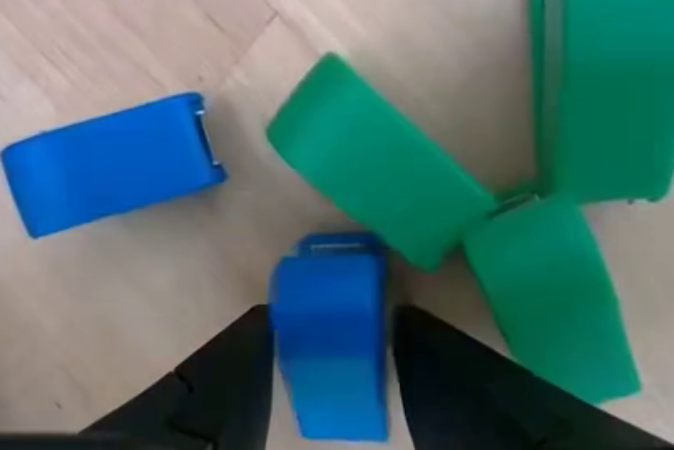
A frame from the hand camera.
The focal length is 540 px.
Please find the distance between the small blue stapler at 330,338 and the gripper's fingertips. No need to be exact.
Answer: 2 cm
